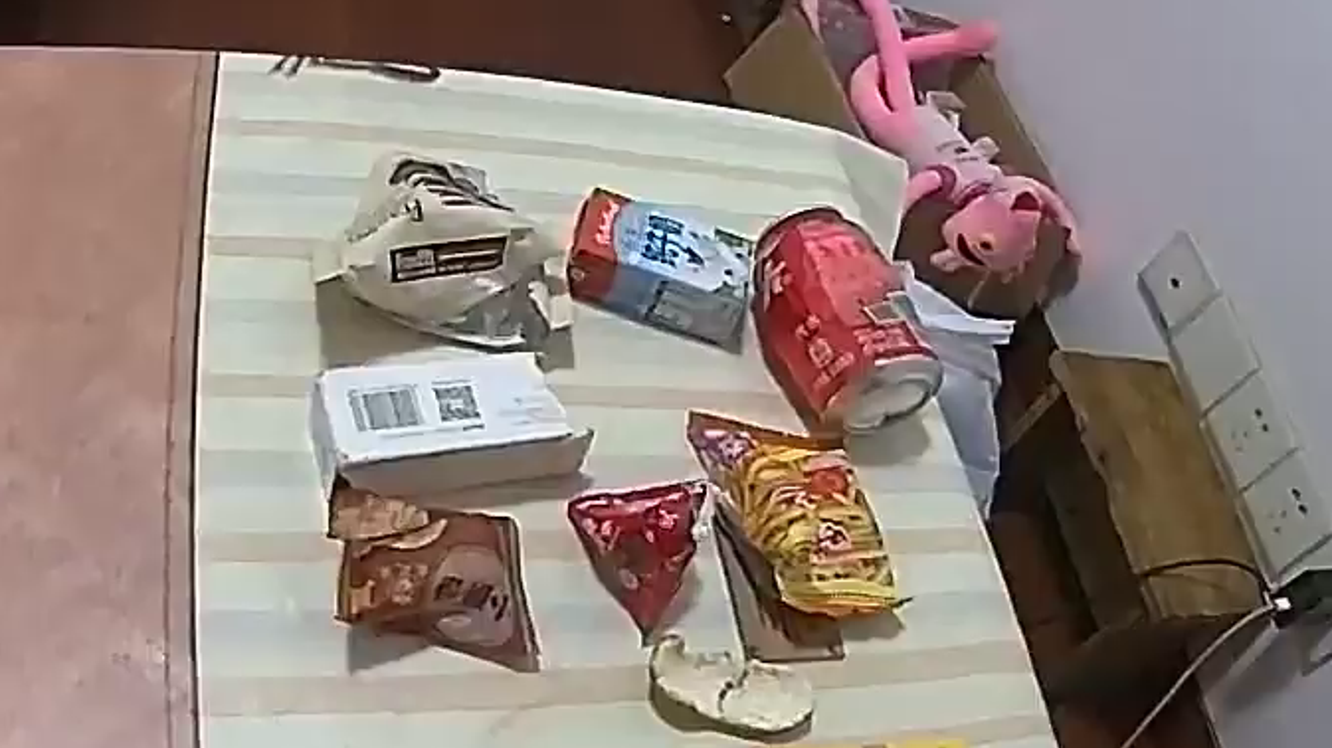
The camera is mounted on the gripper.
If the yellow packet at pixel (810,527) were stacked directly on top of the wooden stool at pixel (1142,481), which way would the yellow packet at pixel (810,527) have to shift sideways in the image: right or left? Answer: Right.
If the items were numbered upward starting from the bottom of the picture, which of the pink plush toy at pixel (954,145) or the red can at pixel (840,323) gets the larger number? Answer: The pink plush toy.
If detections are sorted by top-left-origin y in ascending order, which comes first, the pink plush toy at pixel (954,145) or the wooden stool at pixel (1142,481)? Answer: The pink plush toy.
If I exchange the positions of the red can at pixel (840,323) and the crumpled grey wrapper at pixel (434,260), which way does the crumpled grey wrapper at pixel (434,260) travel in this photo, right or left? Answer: Right.
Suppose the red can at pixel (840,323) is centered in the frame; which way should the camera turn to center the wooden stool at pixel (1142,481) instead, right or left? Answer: Right.
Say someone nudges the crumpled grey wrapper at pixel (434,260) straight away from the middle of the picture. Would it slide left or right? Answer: Left.
